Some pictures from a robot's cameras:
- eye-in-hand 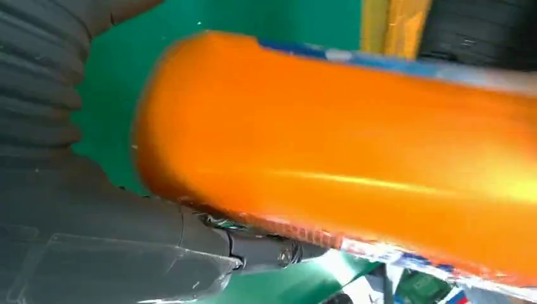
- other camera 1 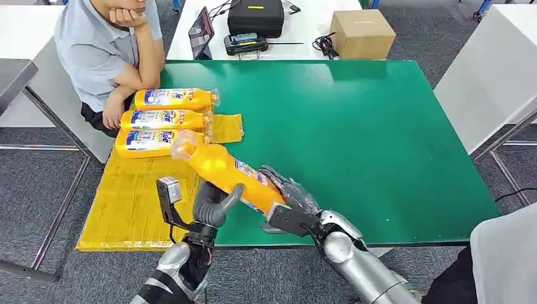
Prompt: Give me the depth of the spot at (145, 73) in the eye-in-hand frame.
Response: It's roughly 21 cm from the lens.

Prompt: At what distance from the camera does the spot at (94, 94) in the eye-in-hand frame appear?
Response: That's 20 cm.

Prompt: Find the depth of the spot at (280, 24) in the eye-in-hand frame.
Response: It's 24 cm away.

